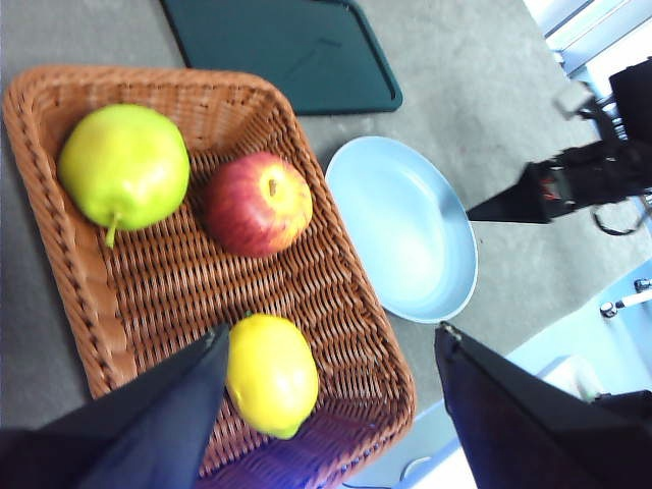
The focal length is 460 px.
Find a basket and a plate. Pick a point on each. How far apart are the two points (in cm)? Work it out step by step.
Basket: at (60, 235), depth ≈ 24.3 cm
Plate: at (401, 229), depth ≈ 48.9 cm
Gap in the image plane ≈ 21.5 cm
Depth gap = 48.9 − 24.3 = 24.6 cm
Distance = √(gap in the image plane² + depth gap²) = √(21.5² + 24.6²) = 32.7 cm
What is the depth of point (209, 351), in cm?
9.6
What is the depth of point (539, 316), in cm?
57.0
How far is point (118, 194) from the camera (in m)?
0.259
